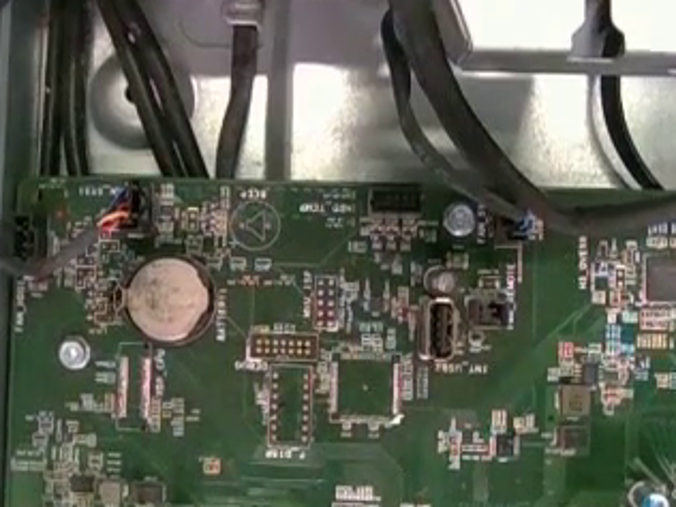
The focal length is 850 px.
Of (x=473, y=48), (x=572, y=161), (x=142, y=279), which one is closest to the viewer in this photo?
(x=473, y=48)

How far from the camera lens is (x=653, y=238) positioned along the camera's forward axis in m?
0.213

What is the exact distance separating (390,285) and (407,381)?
2.4 centimetres

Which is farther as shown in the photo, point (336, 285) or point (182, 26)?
point (182, 26)

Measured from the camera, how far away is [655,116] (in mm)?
228

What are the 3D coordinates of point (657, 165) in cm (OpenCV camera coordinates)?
(8.4, -2.3, 22.7)

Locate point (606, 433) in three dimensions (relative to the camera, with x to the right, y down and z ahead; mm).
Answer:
(66, 44, 210)

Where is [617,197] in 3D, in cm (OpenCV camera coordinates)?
(6.9, -1.4, 21.2)

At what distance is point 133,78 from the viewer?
221 millimetres

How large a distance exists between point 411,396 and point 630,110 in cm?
9.6

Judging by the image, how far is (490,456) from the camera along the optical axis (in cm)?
20.9

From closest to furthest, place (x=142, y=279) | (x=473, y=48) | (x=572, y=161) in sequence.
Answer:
1. (x=473, y=48)
2. (x=142, y=279)
3. (x=572, y=161)

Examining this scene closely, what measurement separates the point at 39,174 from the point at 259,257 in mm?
63

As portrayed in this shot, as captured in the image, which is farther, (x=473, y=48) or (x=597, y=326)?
(x=597, y=326)

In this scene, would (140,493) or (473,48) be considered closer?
(473,48)

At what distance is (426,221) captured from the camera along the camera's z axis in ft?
0.695

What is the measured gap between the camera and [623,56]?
13.3 cm

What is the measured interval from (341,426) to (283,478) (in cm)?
1.9

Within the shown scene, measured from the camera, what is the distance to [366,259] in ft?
0.692

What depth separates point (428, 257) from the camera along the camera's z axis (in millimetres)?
211

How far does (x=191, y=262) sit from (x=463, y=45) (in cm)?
9.7

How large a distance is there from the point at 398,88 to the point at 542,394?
3.63 inches

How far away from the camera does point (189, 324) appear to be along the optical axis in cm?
20.3
